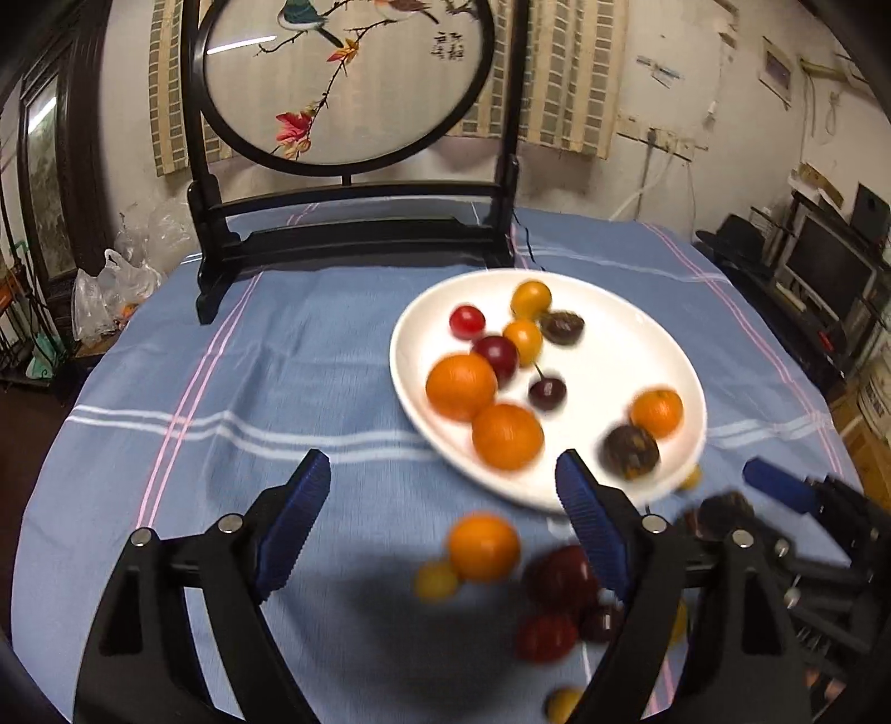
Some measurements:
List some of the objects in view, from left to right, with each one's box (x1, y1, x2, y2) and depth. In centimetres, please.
1. white plastic bag: [145, 197, 200, 276], 75.4 cm
2. white plate: [390, 269, 707, 512], 29.3 cm
3. yellow cherry tomato: [414, 560, 460, 602], 14.5 cm
4. orange fruit: [425, 353, 497, 422], 20.3 cm
5. orange fruit: [446, 512, 521, 583], 14.7 cm
6. red cherry tomato: [449, 305, 486, 340], 27.9 cm
7. orange fruit: [472, 403, 544, 471], 18.1 cm
8. dark cherry: [472, 335, 519, 387], 23.5 cm
9. orange fruit: [502, 319, 543, 367], 26.0 cm
10. orange fruit: [511, 280, 552, 319], 30.2 cm
11. red cherry tomato: [516, 614, 578, 663], 11.7 cm
12. dark cherry: [524, 544, 600, 615], 13.4 cm
13. dark cherry: [528, 366, 567, 412], 22.5 cm
14. dark cherry: [540, 311, 585, 346], 28.5 cm
15. dark cherry: [579, 605, 624, 644], 12.2 cm
16. orange fruit: [629, 388, 683, 439], 20.5 cm

